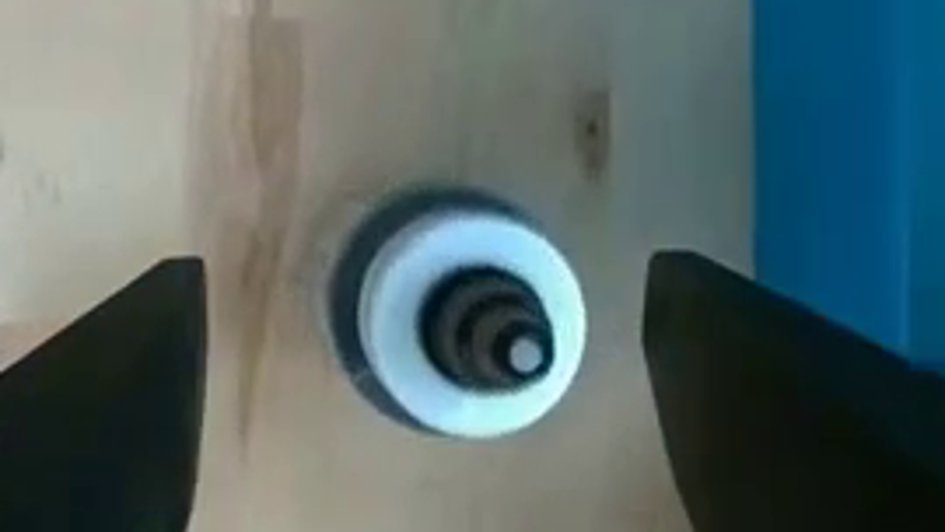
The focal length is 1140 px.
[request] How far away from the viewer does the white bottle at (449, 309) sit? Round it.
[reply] The depth is 14 centimeters.
